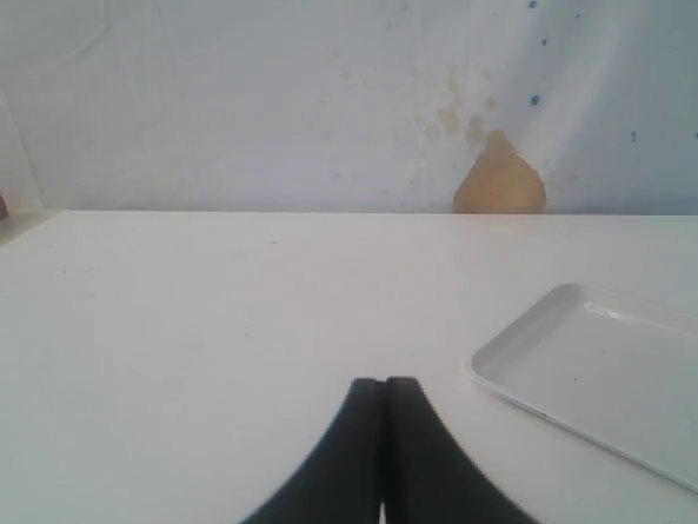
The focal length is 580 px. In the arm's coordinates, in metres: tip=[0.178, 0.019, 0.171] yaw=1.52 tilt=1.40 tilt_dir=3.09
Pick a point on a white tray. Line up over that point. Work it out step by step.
White tray: pixel (625, 387)
Where the gripper would land: below the picture
Gap right in the picture ~ 0.170 m
Gap up in the picture ~ 0.224 m
Picture right, in the arm's axes = (cos(yaw), sin(yaw)) = (cos(1.52), sin(1.52)) = (0.051, 0.999)
Picture up, in the arm's axes = (-sin(yaw), cos(yaw)) = (-0.999, 0.051)
Move = gap right * picture right + gap up * picture up = 0.170 * (0.051, 0.999) + 0.224 * (-0.999, 0.051) = (-0.215, 0.181) m
Target = tip + move = (0.178, 0.019) + (-0.215, 0.181) = (-0.037, 0.200) m
Length of the move = sqrt((-0.215)**2 + 0.181**2) = 0.281 m
Lined up already (within 0.02 m)? 0.281 >= 0.02, so no
